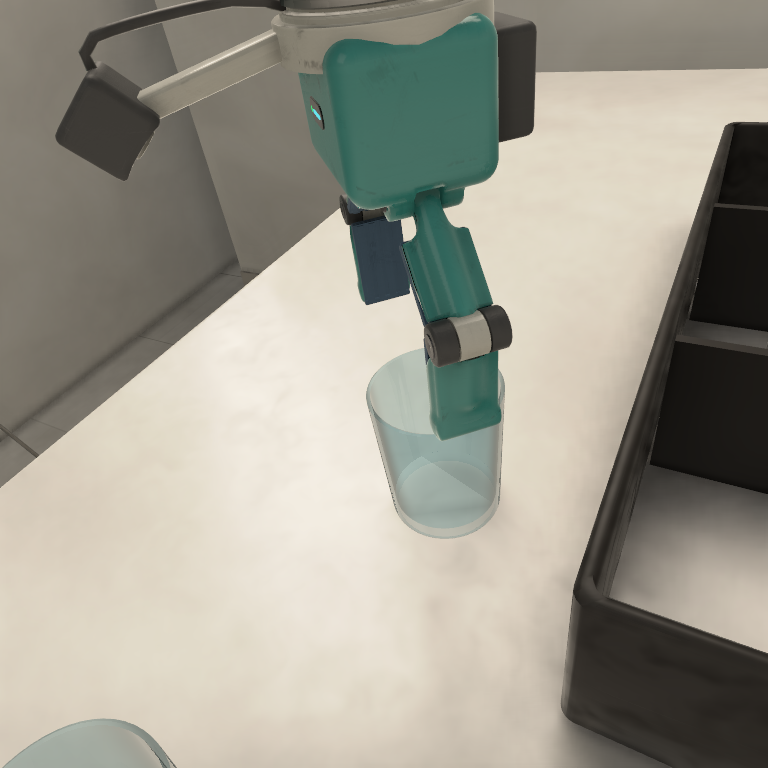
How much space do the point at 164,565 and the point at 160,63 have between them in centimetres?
208.0

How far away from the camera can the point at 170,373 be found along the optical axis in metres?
0.539

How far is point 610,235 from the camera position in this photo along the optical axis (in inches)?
24.46

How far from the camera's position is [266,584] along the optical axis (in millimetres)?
359

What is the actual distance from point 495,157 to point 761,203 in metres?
0.504

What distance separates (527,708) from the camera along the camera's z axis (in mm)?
287

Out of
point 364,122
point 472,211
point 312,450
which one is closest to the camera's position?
point 364,122

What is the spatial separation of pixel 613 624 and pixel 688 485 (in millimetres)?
189

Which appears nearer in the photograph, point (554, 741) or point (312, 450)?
point (554, 741)

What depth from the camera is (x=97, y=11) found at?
5.819 ft

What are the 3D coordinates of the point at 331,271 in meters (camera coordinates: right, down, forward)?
(-0.056, -0.119, 0.644)

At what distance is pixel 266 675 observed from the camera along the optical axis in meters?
0.316

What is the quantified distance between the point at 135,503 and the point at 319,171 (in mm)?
1552

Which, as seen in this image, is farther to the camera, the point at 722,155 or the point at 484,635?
the point at 722,155

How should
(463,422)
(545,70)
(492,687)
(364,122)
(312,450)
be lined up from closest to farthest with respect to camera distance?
1. (364,122)
2. (463,422)
3. (492,687)
4. (312,450)
5. (545,70)

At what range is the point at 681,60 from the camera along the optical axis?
121.0 centimetres

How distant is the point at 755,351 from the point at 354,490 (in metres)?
0.247

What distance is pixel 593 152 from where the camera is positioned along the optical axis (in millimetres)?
795

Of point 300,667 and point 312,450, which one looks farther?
point 312,450

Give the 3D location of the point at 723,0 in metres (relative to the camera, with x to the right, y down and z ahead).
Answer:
(0.628, -0.710, 1.122)

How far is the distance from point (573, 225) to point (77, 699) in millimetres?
595

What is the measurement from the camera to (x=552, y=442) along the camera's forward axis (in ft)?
1.359

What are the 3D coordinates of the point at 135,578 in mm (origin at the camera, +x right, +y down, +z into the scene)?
(-154, 120, 375)
